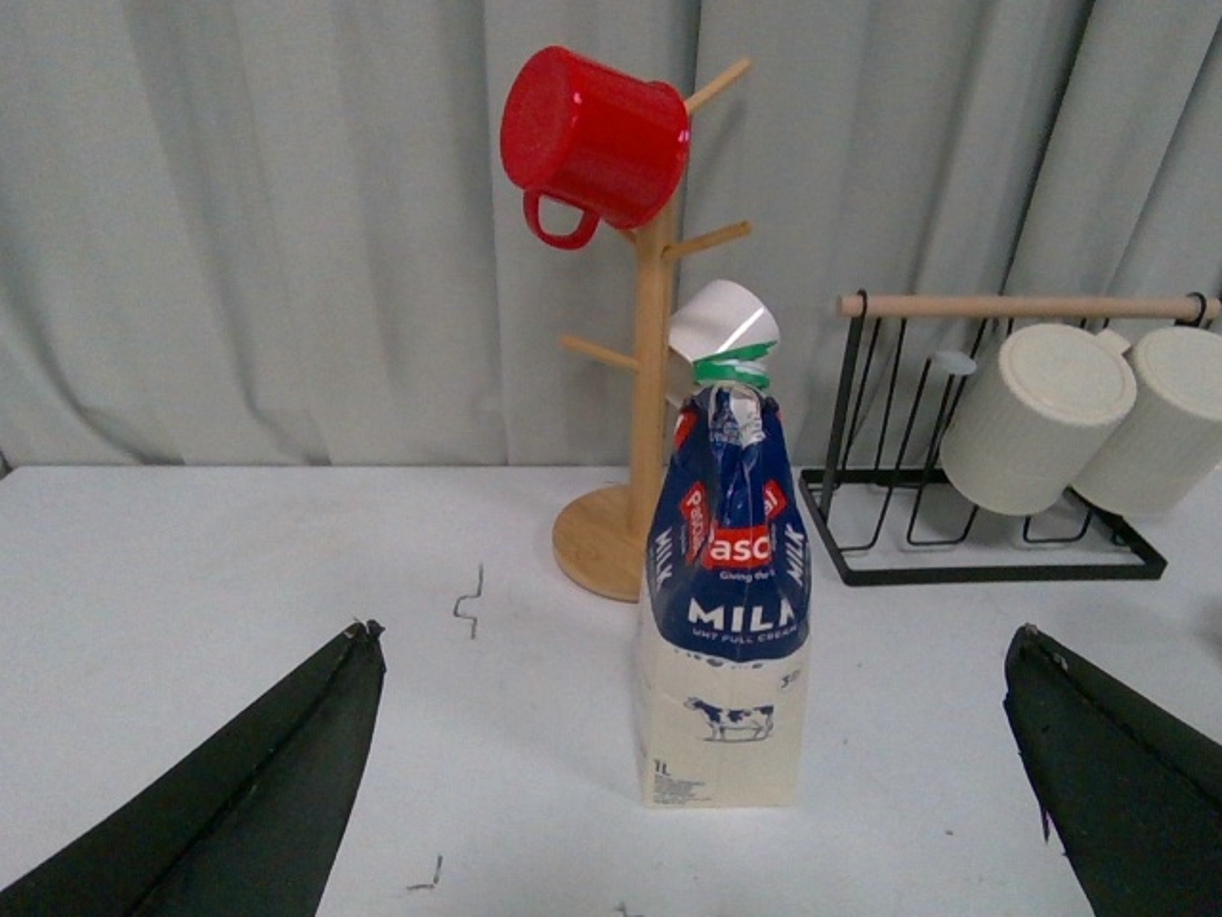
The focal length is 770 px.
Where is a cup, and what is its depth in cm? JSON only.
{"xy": [596, 138], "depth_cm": 34.6}
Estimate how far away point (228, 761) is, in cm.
7.2
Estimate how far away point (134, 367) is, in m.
0.561
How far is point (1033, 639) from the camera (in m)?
0.095
